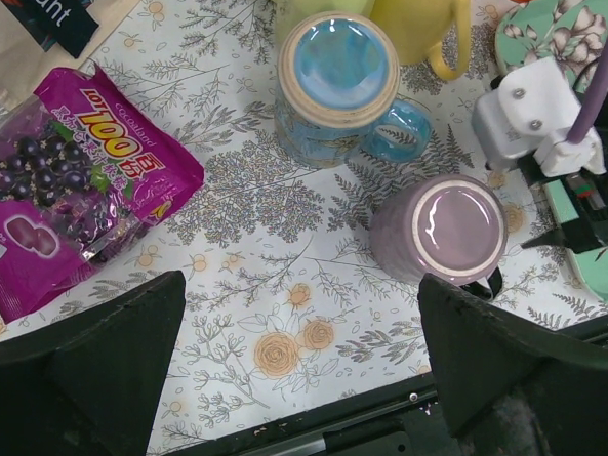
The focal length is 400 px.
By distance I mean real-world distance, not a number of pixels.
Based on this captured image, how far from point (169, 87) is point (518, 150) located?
0.299 metres

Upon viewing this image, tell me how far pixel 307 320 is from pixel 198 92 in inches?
9.13

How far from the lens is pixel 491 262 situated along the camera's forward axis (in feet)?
0.949

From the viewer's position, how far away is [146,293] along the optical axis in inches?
4.57

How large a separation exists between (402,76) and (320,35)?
0.151m

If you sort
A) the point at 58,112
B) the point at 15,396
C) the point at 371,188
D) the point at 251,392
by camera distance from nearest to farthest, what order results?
the point at 15,396 < the point at 58,112 < the point at 251,392 < the point at 371,188

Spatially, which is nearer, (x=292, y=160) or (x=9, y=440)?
(x=9, y=440)

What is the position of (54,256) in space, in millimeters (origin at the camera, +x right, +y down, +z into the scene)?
(-179, 21, 284)

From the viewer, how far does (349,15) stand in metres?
0.268

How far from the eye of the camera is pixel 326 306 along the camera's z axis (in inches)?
14.23

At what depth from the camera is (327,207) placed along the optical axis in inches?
14.58

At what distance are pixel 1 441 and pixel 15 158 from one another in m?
0.277

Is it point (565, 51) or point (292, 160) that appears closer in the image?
point (292, 160)

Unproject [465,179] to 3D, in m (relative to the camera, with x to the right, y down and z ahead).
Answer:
(0.119, -0.035, 0.293)

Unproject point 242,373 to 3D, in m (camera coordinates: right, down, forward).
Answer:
(-0.054, 0.128, 0.350)

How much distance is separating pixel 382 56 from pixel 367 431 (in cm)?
31.0

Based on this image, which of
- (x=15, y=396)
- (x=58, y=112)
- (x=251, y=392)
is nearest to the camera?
(x=15, y=396)

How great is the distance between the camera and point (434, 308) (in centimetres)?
13.0

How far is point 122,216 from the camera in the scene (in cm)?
29.4

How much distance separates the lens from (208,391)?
34.6cm

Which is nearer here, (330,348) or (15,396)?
(15,396)

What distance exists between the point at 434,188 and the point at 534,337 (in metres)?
0.217

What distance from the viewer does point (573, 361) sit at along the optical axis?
0.069 m
